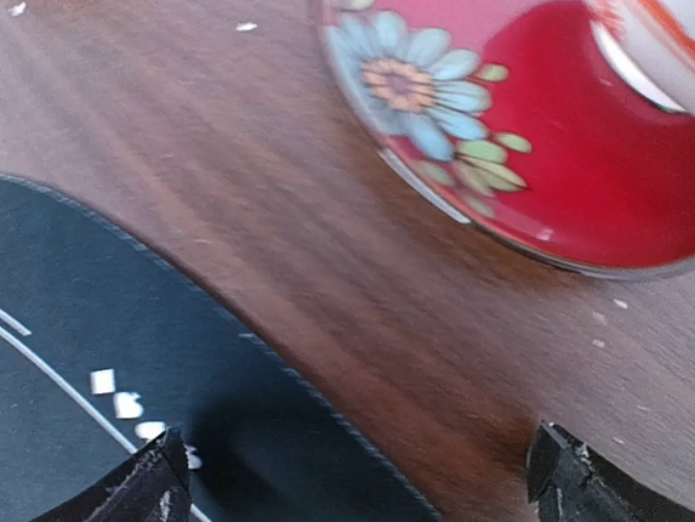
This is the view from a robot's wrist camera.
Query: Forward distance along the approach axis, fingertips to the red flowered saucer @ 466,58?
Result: 5.5 cm or so.
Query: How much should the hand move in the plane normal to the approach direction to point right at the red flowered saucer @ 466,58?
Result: The gripper should go 2.9 cm right and 9.1 cm up.
